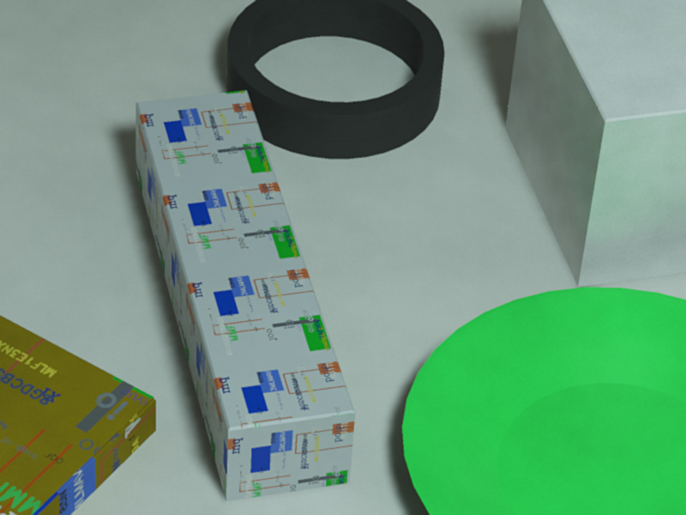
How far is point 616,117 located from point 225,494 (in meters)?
0.20

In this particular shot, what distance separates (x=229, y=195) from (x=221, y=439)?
115 mm

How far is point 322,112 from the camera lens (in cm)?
99.2

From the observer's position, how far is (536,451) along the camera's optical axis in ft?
2.90

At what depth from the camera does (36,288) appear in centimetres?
94.0

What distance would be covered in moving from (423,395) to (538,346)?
0.06m

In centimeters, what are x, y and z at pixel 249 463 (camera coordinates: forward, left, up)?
(85.2, 3.3, -7.3)

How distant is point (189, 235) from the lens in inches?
35.84

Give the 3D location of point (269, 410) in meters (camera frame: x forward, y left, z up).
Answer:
(0.845, 0.026, -0.054)

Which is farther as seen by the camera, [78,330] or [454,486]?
[78,330]

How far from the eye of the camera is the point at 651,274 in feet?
3.16

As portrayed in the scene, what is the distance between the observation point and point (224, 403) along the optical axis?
2.778 feet

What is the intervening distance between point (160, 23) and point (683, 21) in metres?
0.25

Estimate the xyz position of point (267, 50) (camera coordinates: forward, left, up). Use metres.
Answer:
(1.057, 0.034, 0.092)

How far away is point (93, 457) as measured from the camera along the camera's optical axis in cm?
85.5

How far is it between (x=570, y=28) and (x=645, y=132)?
0.06 metres

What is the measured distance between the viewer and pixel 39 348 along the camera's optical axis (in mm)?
892

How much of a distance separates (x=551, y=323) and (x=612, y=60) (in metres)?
0.10

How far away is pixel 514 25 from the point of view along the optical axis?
1083 mm

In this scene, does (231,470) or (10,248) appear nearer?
(231,470)
